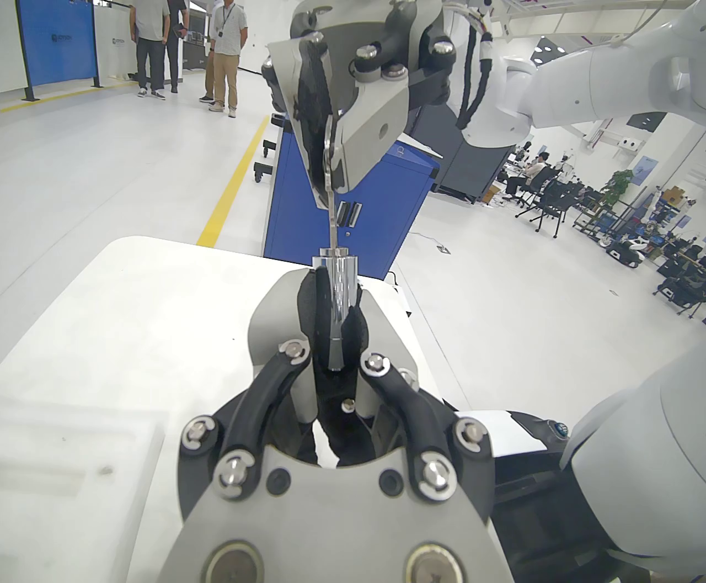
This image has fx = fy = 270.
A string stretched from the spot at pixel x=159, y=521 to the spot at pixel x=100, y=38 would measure 5.6 metres.
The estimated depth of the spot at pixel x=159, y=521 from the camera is 0.2 metres.
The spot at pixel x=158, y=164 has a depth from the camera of 2.1 metres.
